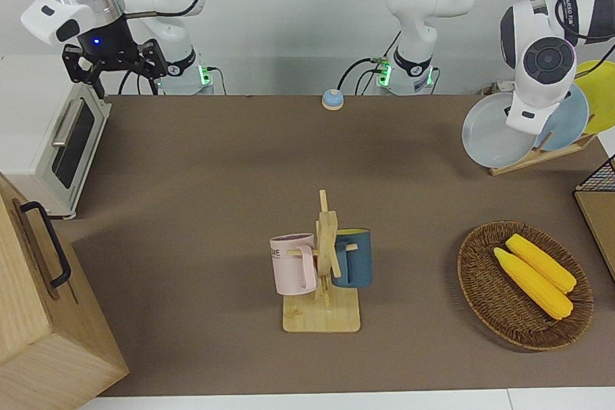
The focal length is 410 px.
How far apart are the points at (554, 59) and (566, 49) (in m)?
0.021
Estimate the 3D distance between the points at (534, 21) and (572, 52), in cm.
8.3
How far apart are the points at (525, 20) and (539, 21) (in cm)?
2.1
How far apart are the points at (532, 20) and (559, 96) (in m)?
0.150
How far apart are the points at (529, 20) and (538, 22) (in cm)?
1.5
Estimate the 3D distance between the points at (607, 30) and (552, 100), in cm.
13.2
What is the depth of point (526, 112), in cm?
77.9
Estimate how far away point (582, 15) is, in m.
0.656
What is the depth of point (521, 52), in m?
0.672
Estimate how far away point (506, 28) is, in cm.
71.3
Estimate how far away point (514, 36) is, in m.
0.702
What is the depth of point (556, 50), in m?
0.637
